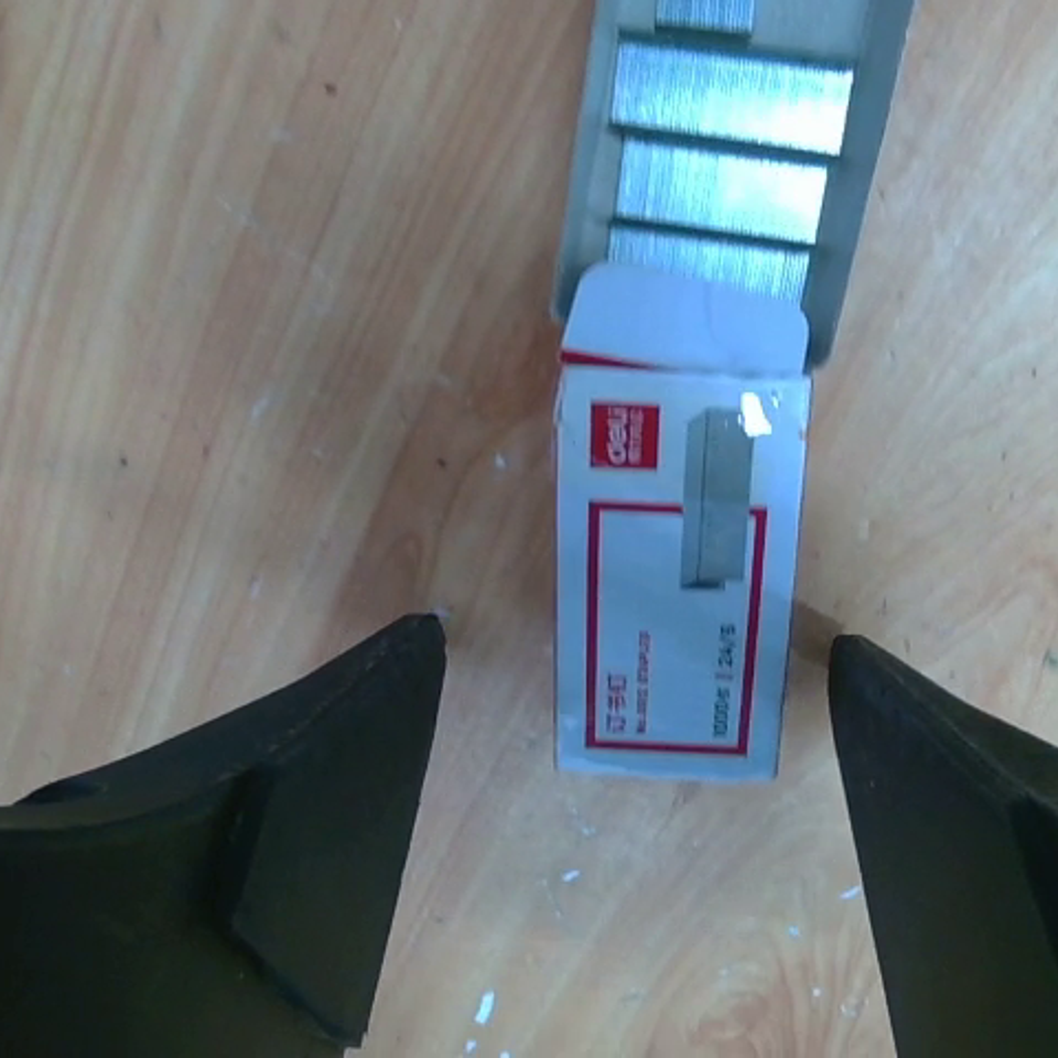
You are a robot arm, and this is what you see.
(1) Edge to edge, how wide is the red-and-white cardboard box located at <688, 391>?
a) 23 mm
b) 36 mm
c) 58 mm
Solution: b
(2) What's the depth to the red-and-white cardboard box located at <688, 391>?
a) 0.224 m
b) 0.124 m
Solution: b
